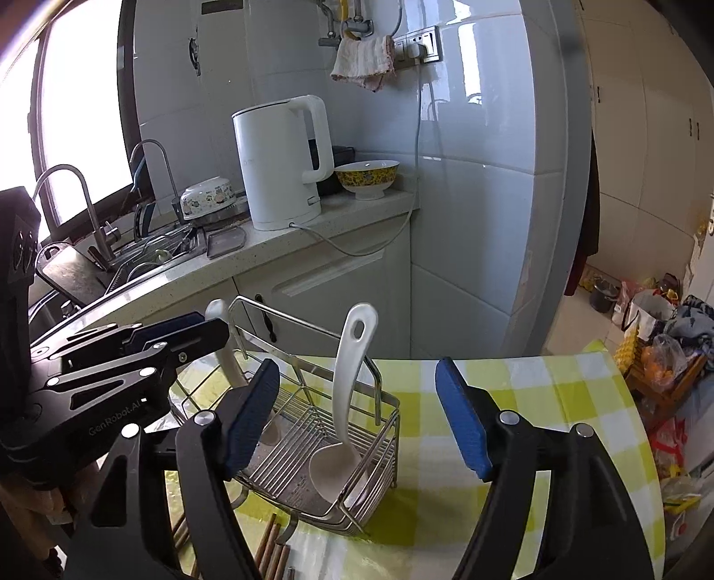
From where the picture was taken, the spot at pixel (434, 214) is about 613 millimeters away.
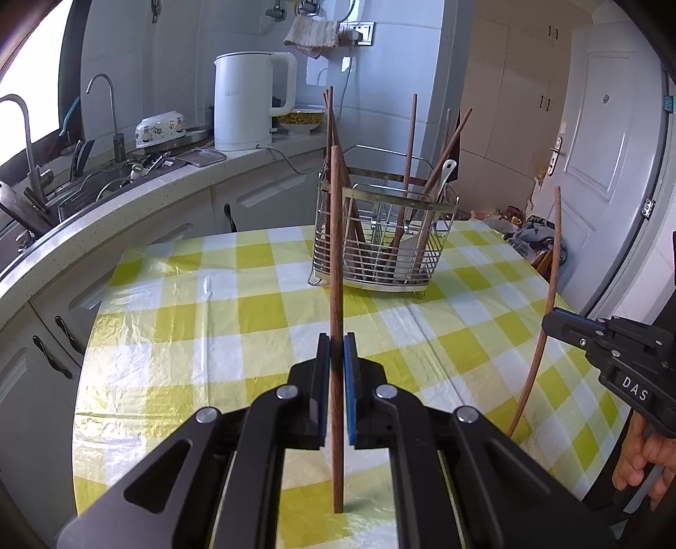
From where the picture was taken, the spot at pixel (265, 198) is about 669 millimeters away.
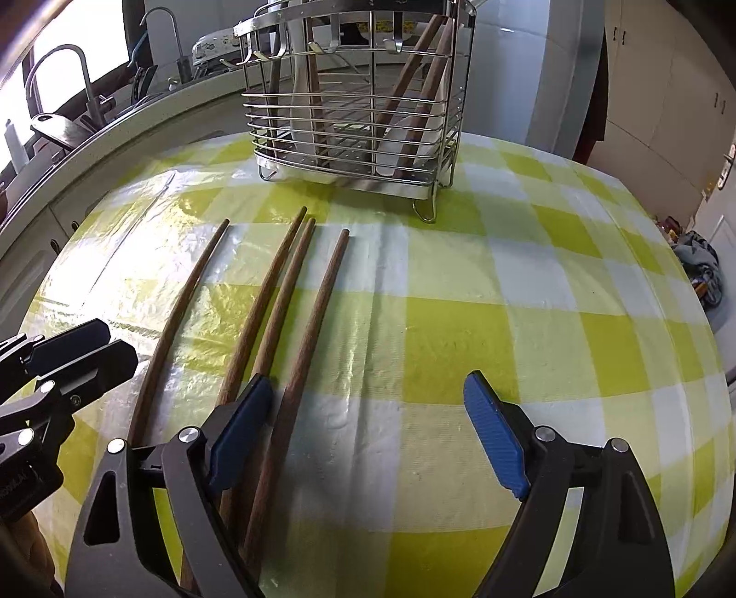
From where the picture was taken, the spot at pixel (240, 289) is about 157 millimeters away.
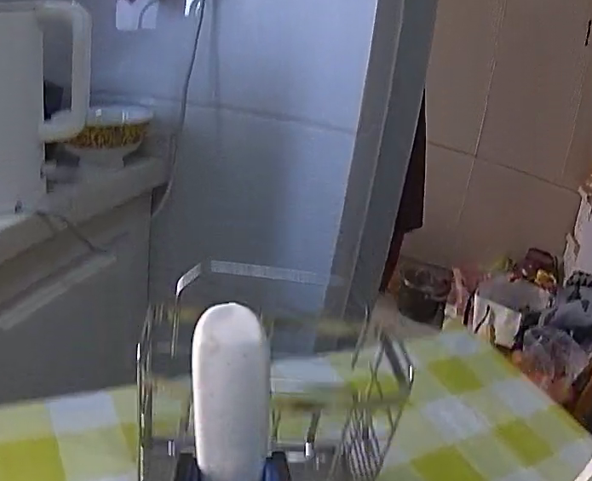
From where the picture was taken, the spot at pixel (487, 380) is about 575 millimeters away.
